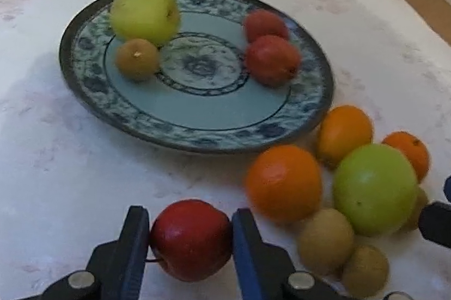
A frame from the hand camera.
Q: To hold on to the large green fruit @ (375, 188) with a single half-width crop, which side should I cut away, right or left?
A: Left.
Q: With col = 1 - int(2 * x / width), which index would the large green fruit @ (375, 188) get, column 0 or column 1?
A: Column 0.
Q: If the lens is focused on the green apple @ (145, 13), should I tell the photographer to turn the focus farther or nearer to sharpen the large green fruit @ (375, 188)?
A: Nearer.
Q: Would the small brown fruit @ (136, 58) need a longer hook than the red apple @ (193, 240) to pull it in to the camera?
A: Yes.
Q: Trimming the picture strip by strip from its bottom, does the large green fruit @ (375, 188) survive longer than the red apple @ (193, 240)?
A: Yes.
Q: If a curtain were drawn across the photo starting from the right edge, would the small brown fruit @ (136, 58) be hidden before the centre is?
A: No.
